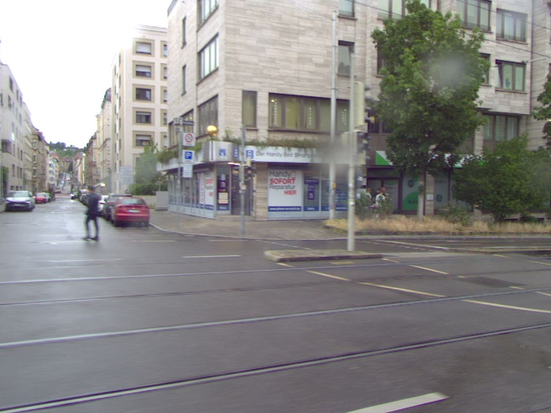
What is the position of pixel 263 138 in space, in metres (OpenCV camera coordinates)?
(-0.66, -3.44, 24.44)

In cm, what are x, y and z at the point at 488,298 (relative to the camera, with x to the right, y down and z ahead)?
(340, 141, 768)

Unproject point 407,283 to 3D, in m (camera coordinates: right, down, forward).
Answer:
(2.42, 1.35, 8.71)

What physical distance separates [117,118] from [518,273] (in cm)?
5990

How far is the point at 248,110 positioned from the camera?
24577 mm

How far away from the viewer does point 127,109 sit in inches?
2205

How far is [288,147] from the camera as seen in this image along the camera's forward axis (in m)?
24.1

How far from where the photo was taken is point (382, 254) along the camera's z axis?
13.1m

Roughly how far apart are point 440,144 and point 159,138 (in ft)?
138

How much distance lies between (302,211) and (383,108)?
6.69 metres

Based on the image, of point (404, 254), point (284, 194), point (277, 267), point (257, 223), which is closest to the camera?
point (277, 267)

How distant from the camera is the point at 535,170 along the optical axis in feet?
82.0

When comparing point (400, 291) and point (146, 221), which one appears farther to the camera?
point (146, 221)

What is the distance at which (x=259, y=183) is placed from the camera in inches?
962

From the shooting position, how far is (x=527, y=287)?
8.69 meters

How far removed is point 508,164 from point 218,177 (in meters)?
14.6

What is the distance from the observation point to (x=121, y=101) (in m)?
57.8

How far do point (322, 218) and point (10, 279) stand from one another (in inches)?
785

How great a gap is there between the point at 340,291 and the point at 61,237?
12.3 meters

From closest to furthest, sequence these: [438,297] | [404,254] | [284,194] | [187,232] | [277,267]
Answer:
[438,297] < [277,267] < [404,254] < [187,232] < [284,194]

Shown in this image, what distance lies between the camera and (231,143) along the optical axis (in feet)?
74.1

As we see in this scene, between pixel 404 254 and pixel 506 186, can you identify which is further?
pixel 506 186
